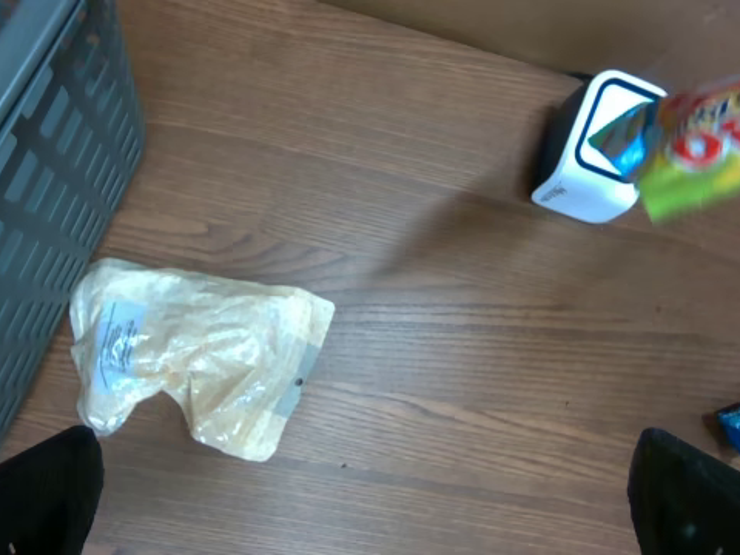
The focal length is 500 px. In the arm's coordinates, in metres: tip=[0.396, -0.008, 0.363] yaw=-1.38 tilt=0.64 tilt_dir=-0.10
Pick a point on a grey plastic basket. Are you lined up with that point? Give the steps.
Grey plastic basket: at (5, 121)
Going straight down, the gripper lands at: (272, 378)
Error right in the image ~ -0.117 m
Error up in the image ~ 0.106 m
Image right, in the arm's axes = (cos(yaw), sin(yaw)) = (cos(-1.38), sin(-1.38)) = (0.190, -0.982)
Image up, in the arm's axes = (-sin(yaw), cos(yaw)) = (0.982, 0.190)
Move = error right * image right + error up * image up = -0.117 * (0.190, -0.982) + 0.106 * (0.982, 0.190) = (0.082, 0.135) m
Target = tip + move = (0.396, -0.008) + (0.082, 0.135) = (0.478, 0.127) m
Length of the move = sqrt(0.082**2 + 0.135**2) = 0.158 m
Lined up (within 0.02 m)? 0.158 >= 0.02, so no
